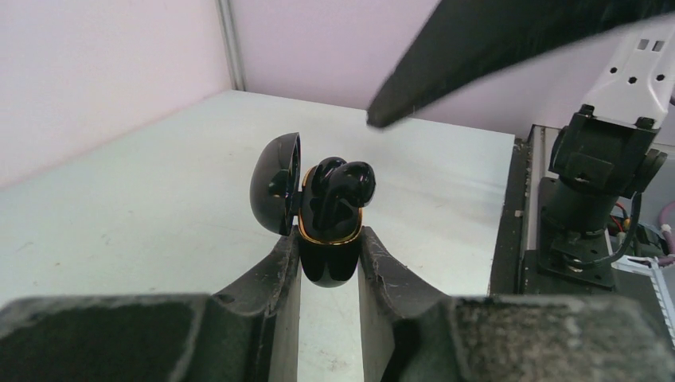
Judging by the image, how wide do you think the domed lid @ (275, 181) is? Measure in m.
Something like 0.016 m.

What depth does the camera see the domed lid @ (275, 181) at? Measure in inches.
The domed lid @ (275, 181) sits about 4.3 in away.

